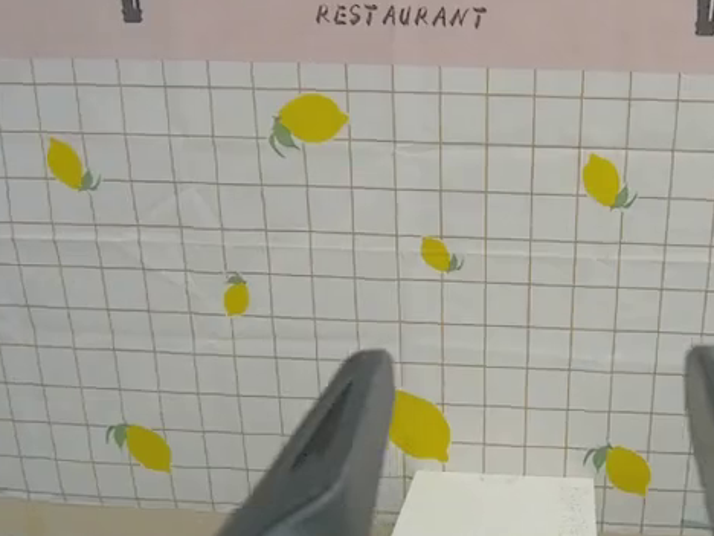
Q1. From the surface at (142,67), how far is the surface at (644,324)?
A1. Looks like 23.9 inches.

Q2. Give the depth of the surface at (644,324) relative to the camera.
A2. Roughly 31.2 inches.

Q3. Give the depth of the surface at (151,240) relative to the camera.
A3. 35.8 inches.

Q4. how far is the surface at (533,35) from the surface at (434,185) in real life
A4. Estimated: 7.3 inches.

